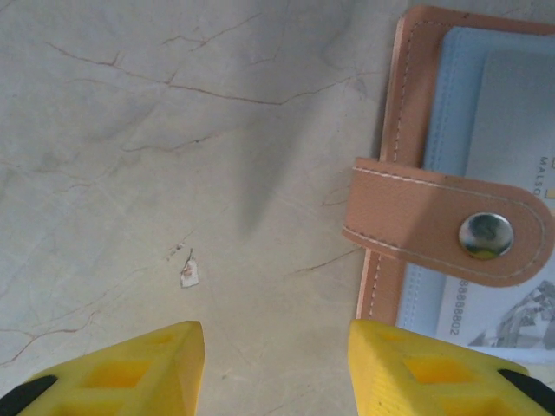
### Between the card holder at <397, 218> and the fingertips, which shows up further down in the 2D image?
The fingertips

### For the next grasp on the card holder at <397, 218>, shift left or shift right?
Right

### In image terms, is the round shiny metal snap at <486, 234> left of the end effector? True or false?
False

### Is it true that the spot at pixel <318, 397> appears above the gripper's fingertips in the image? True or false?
False

